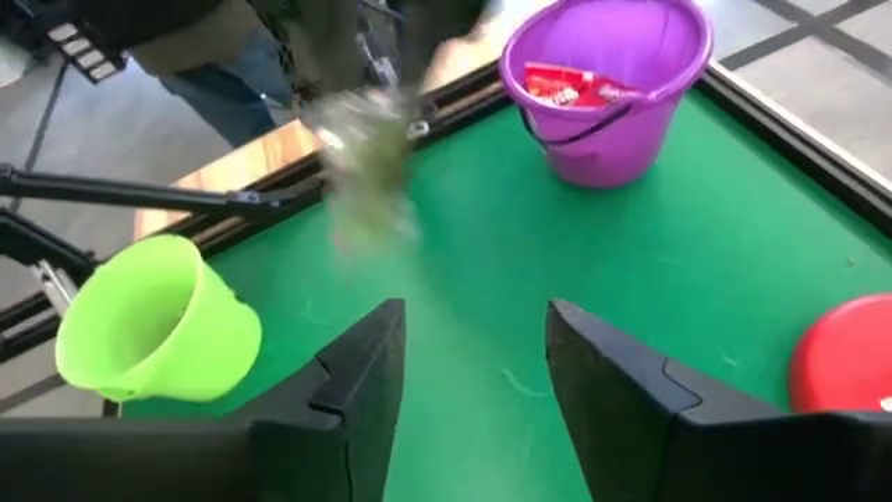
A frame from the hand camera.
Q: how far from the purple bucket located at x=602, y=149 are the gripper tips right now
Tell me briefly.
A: 31.6 cm from the fingertips.
